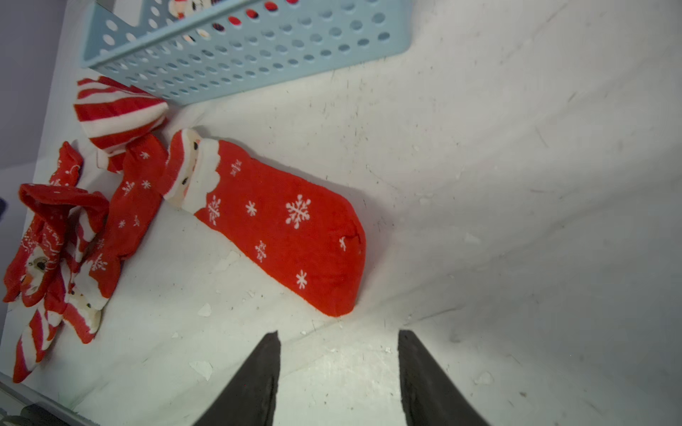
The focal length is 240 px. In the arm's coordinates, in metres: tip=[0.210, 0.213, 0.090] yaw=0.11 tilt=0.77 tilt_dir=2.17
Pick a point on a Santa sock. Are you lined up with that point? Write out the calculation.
Santa sock: at (292, 224)
Where the gripper would land, going straight down: (384, 309)
Offset right in the image ≈ -0.070 m
Offset up in the image ≈ 0.057 m
Image right, in the arm's axes = (cos(yaw), sin(yaw)) = (cos(0.11), sin(0.11)) = (0.994, 0.110)
Image up, in the arm's axes = (-sin(yaw), cos(yaw)) = (-0.110, 0.994)
Move = offset right × image right + offset up × image up = -0.070 × (0.994, 0.110) + 0.057 × (-0.110, 0.994) = (-0.076, 0.049) m
Target = tip + move = (0.210, 0.213) + (-0.076, 0.049) = (0.134, 0.262) m
Distance to move = √((-0.076)² + 0.049²) = 0.090 m
Lined up (within 0.02 m)? 0.090 ≥ 0.02, so no
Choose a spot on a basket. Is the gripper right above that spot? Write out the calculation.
Basket: at (242, 46)
Where the gripper would land, going straight down: (384, 309)
Offset right in the image ≈ -0.088 m
Offset up in the image ≈ 0.179 m
Image right, in the arm's axes = (cos(yaw), sin(yaw)) = (cos(0.11), sin(0.11)) = (0.994, 0.110)
Image up, in the arm's axes = (-sin(yaw), cos(yaw)) = (-0.110, 0.994)
Move = offset right × image right + offset up × image up = -0.088 × (0.994, 0.110) + 0.179 × (-0.110, 0.994) = (-0.107, 0.168) m
Target = tip + move = (0.210, 0.213) + (-0.107, 0.168) = (0.103, 0.381) m
Distance to move = √((-0.107)² + 0.168²) = 0.199 m
Lined up (within 0.02 m)? 0.199 ≥ 0.02, so no
